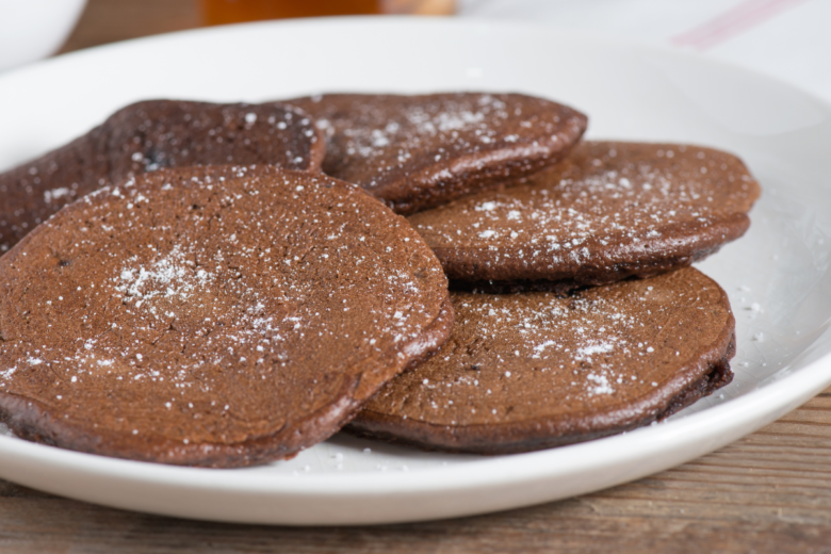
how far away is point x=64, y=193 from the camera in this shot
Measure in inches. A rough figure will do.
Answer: 13 inches
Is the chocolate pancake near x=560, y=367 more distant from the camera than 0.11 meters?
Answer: yes
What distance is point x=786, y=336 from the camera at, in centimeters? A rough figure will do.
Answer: 28 centimeters
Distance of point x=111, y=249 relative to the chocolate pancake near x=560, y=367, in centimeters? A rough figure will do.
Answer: 11 centimeters
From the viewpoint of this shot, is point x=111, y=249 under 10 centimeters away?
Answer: no
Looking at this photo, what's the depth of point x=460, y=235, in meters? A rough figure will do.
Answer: 0.29 meters
